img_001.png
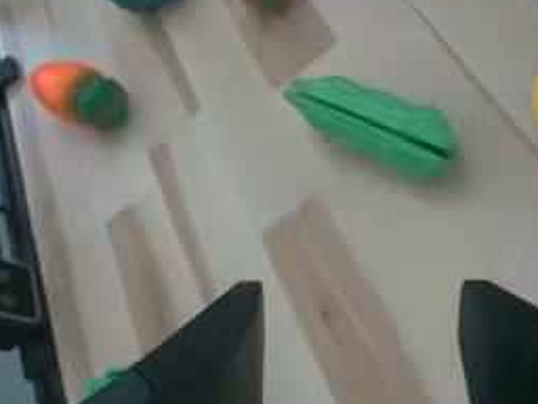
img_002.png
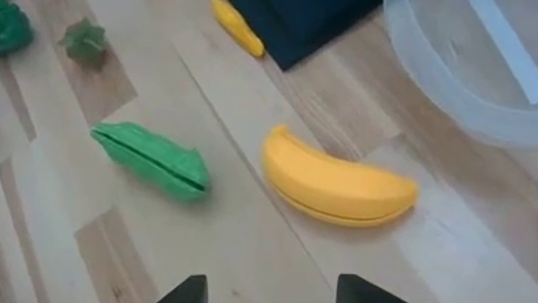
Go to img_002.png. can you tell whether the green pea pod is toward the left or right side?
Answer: left
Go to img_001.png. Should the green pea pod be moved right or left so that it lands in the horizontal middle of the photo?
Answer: left
